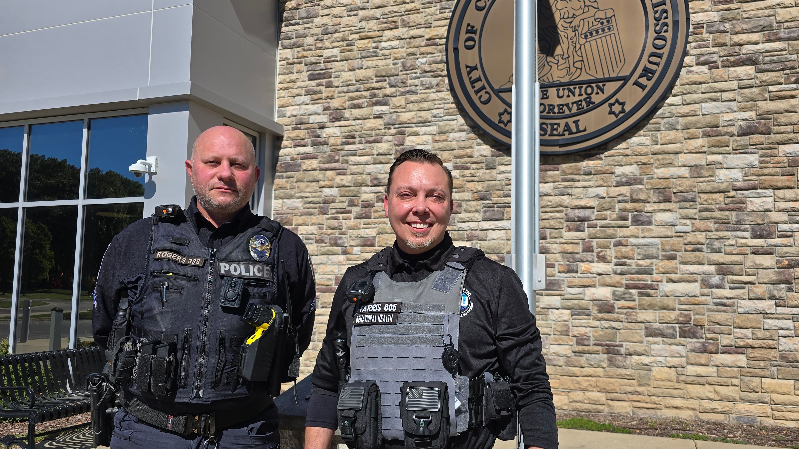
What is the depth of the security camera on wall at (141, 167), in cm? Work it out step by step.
Edges: (128, 169), (157, 164)
True span ≈ 32.9 cm
Span in pixels = √((157 − 128)² + (169 − 164)²) = 29 px
Focal length ≈ 570 px
Depth = focal length × true span ÷ span in pixels = 570 × 32.9 ÷ 29 = 646.7 cm
